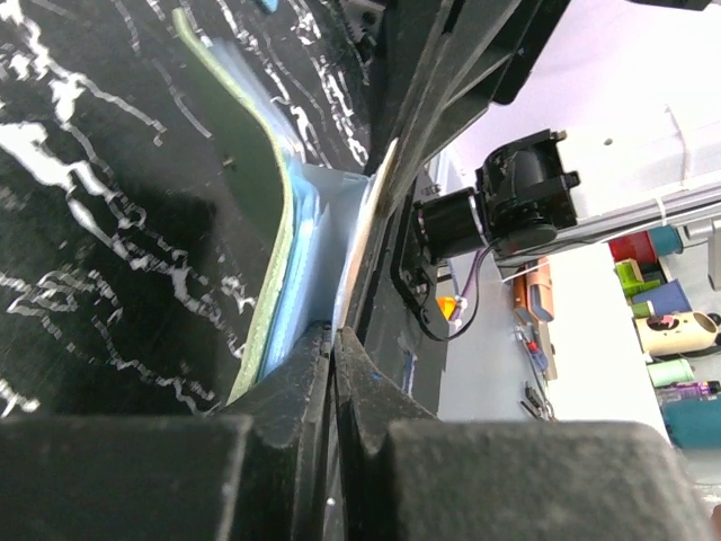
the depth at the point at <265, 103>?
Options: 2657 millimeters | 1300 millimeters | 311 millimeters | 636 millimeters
311 millimeters
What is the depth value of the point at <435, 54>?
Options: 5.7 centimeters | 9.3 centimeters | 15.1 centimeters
15.1 centimeters
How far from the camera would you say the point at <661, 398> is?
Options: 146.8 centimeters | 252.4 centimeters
252.4 centimeters
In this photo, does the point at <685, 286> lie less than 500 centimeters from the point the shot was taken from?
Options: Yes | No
Yes
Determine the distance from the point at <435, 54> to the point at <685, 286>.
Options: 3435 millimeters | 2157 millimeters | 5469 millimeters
3435 millimeters
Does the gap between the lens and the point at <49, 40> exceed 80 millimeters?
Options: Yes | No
Yes
